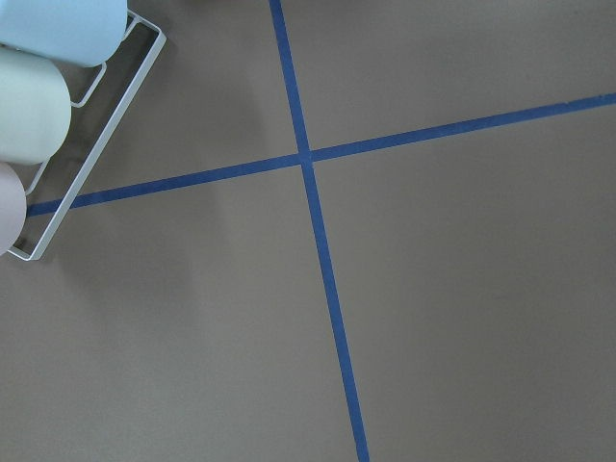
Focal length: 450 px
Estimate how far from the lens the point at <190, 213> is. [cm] 39.2 centimetres
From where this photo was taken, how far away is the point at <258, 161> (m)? 0.392 metres
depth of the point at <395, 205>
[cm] 39.4 centimetres
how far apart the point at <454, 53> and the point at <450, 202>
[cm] 13.1 centimetres
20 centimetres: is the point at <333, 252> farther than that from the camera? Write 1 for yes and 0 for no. 1
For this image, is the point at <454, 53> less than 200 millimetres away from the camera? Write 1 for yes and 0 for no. 0
